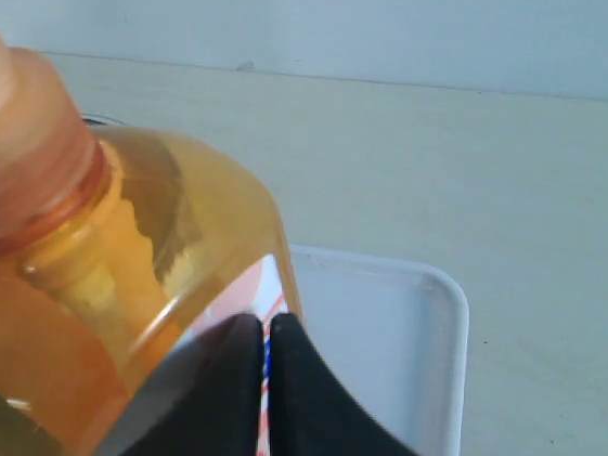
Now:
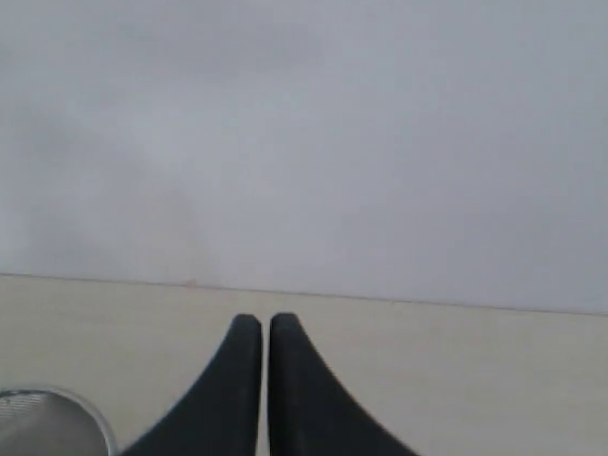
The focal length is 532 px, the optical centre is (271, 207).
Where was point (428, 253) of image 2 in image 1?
[542, 22]
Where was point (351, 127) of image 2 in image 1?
out of view
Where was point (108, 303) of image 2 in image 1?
[159, 82]
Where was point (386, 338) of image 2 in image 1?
[471, 123]
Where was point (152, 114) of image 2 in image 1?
out of view
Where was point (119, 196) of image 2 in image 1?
out of view
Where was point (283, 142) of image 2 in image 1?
out of view
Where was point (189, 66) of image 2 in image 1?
out of view
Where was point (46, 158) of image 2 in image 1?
out of view
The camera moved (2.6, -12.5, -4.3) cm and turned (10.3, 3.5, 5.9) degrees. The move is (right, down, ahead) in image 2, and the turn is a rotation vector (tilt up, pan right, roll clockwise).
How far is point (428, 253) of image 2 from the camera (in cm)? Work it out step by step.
Same point in image 1: (542, 22)
Lens distortion: small
Without the rotation = (542, 22) rotated by (-10.3, -3.5, -5.9) degrees = (477, 104)
Shift in y = 104 - 253 = -149 px
Pixels from centre = 104 - 207 = -103 px
Depth = (focal length * move down - pixels from centre * move ahead) / shift = (532 * (-12.5) - (-103) * (-4.3)) / (-149) = (-6650 - 442.9) / (-149) = -7092.9 / (-149) = 47.6 cm
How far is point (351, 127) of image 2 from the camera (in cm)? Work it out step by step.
Same point in image 1: out of view, so can't triangulate
Estimated depth ~ 41.4 cm
